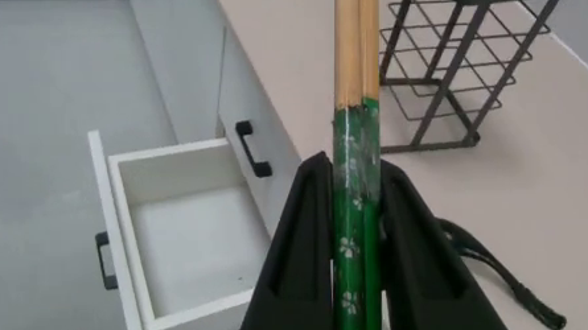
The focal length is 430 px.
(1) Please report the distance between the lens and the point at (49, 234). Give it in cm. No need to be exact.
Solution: About 119 cm from the camera.
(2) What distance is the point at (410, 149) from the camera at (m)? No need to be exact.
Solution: I'd say 0.49 m.
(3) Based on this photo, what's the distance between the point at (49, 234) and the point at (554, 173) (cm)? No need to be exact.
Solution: About 120 cm.
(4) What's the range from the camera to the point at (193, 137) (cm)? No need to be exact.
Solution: It's 114 cm away.
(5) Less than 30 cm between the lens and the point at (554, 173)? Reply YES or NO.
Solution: NO
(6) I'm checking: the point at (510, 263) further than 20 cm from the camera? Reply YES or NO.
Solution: YES
